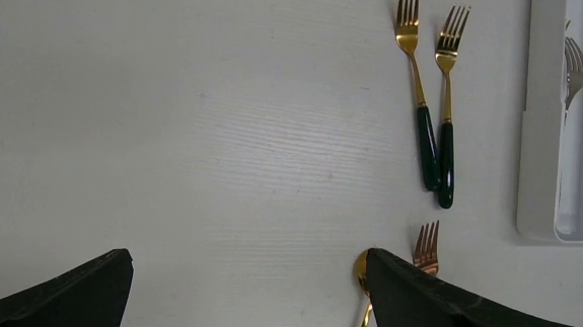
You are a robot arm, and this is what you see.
Query: In a vertically flipped version of this photo, is the dark green handle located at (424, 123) on the left or right?
Result: Right
Query: Nudging the dark green handle sideways with fingers on its left side in the camera's view: toward the gripper or away from the gripper?
Result: Away from the gripper
